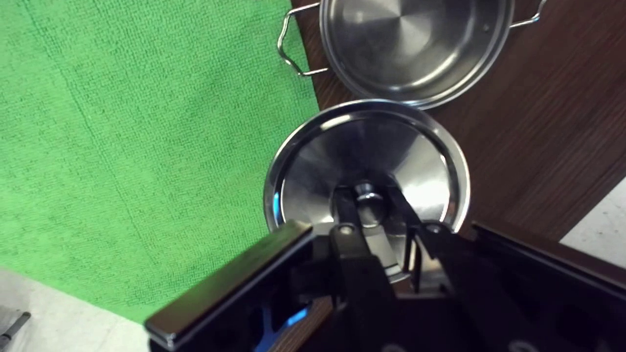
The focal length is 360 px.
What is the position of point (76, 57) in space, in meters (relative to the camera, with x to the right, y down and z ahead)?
(-0.144, -0.072, 0.218)

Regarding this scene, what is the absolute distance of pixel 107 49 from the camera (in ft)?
0.709

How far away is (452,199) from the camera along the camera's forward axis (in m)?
0.180

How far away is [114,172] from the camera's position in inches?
9.64

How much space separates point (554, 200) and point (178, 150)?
26.7 cm

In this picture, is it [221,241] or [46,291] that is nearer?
[221,241]

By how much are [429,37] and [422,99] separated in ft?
0.122

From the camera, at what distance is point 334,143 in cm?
17.1

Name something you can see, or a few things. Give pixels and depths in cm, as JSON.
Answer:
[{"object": "lid", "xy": [332, 156], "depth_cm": 17.3}, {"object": "pot", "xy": [401, 43], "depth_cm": 21.3}]

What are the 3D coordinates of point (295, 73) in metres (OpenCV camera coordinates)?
(-0.011, -0.064, 0.222)

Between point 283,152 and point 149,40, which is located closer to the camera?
point 283,152

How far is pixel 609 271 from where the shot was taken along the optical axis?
0.098 metres

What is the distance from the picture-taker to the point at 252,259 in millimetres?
110

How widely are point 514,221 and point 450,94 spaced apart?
12.2 cm

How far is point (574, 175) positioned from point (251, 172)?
22.6 centimetres

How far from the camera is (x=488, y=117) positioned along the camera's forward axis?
235mm

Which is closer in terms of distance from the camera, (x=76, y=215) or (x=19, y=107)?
(x=19, y=107)

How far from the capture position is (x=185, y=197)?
0.253 metres
